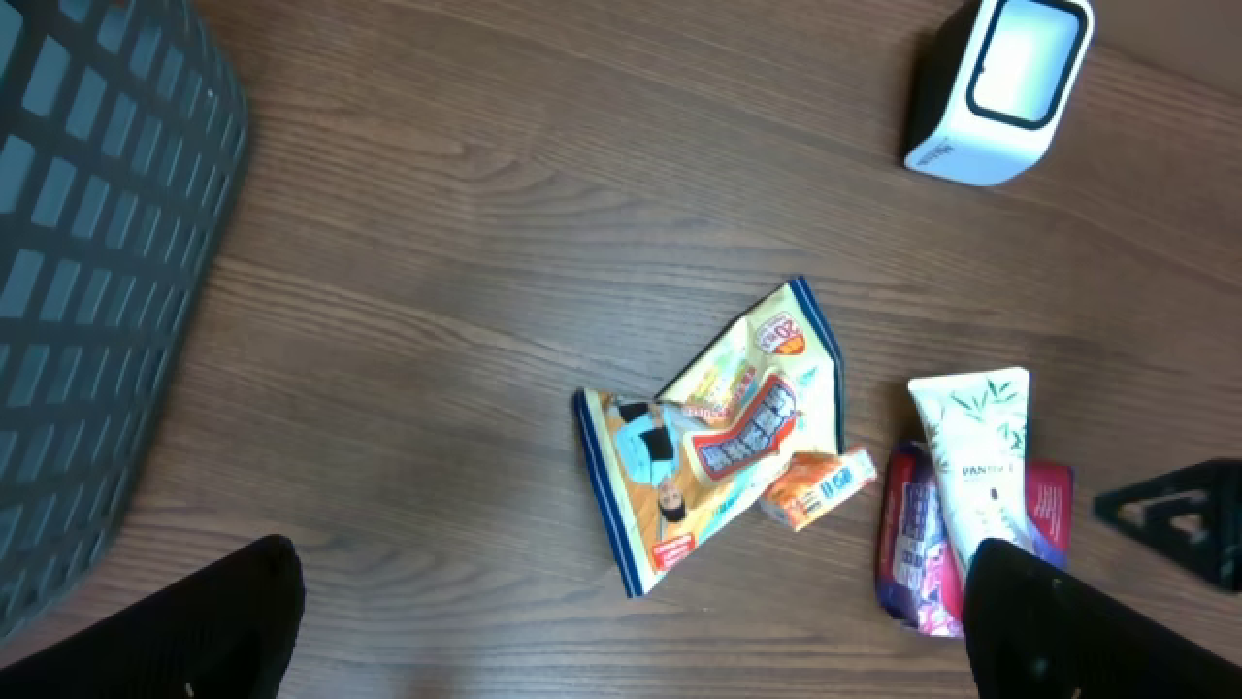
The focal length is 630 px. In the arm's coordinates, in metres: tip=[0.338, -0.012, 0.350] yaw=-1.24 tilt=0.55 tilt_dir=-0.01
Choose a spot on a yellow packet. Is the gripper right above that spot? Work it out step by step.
Yellow packet: pixel (687, 449)
Spot straight below the gripper: (522, 425)
Offset right in the picture ≈ 0.106 m
Offset up in the picture ≈ -0.013 m
Picture right, in the arm's axes = (cos(yaw), sin(yaw)) = (cos(-1.24), sin(-1.24)) = (0.325, -0.946)
Picture up, in the arm's axes = (-sin(yaw), cos(yaw)) = (0.946, 0.325)
Move = offset right × picture right + offset up × picture up = 0.106 × (0.325, -0.946) + (-0.013) × (0.946, 0.325) = (0.022, -0.105) m
Target = tip + move = (0.338, -0.012) + (0.022, -0.105) = (0.360, -0.117) m
Distance to move = √(0.022² + (-0.105)²) = 0.107 m
Lined up (within 0.02 m)? 0.107 ≥ 0.02, so no
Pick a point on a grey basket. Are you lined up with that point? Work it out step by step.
Grey basket: pixel (123, 99)
Spot straight below the gripper: (522, 425)
Offset right in the picture ≈ -0.182 m
Offset up in the picture ≈ 0.151 m
Picture right, in the arm's axes = (cos(yaw), sin(yaw)) = (cos(-1.24), sin(-1.24)) = (0.325, -0.946)
Picture up, in the arm's axes = (-sin(yaw), cos(yaw)) = (0.946, 0.325)
Move = offset right × picture right + offset up × picture up = -0.182 × (0.325, -0.946) + 0.151 × (0.946, 0.325) = (0.084, 0.221) m
Target = tip + move = (0.338, -0.012) + (0.084, 0.221) = (0.422, 0.209) m
Distance to move = √(0.084² + 0.221²) = 0.236 m
Lined up (within 0.02 m)? 0.236 ≥ 0.02, so no
